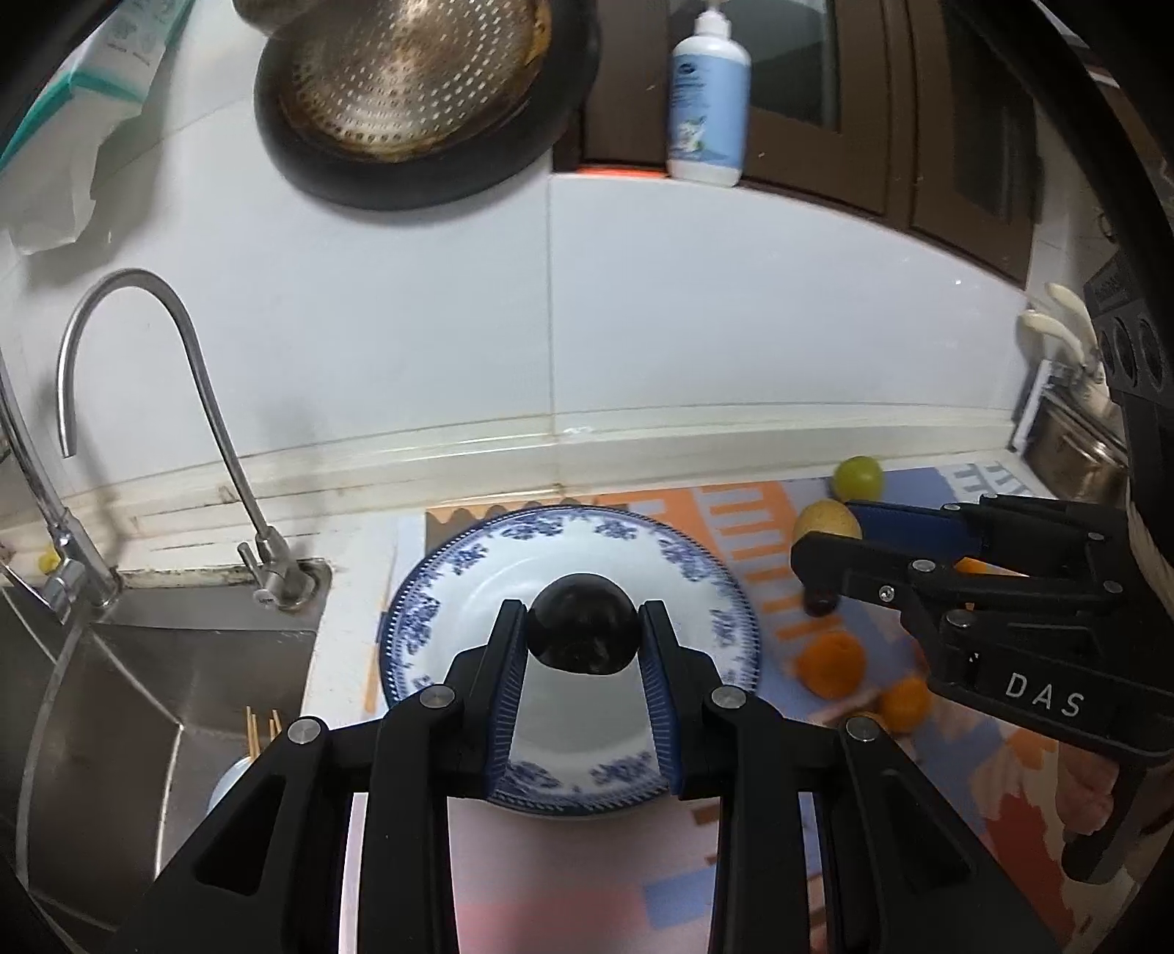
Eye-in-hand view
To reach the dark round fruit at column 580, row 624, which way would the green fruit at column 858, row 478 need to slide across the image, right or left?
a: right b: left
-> b
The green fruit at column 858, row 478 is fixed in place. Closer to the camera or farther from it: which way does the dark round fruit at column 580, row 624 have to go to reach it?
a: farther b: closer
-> a
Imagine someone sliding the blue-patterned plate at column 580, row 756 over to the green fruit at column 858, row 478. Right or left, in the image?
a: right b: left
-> a
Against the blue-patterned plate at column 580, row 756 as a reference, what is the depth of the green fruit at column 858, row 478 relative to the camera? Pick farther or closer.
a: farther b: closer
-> a
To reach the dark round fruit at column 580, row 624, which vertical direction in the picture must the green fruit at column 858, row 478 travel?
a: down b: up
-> a
